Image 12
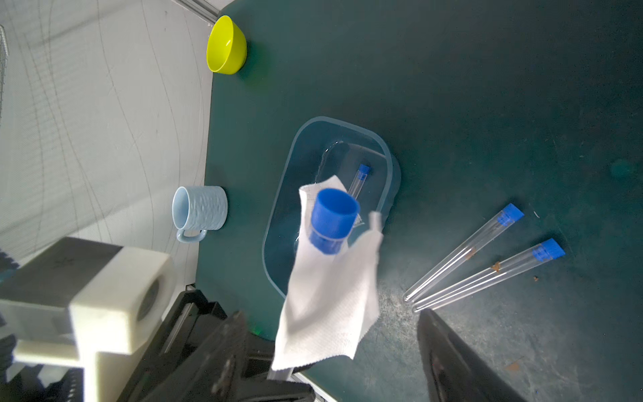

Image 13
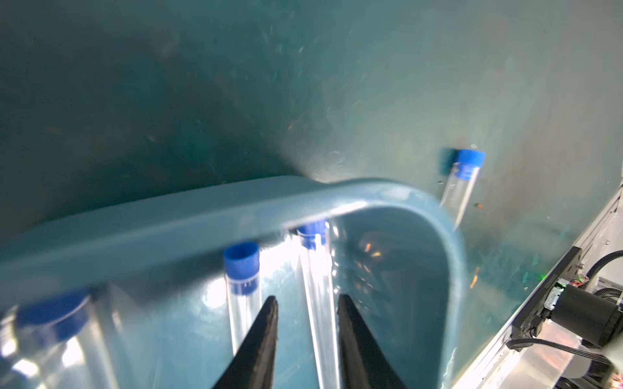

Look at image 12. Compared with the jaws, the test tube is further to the right in the image.
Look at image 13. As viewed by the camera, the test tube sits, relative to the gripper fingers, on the right.
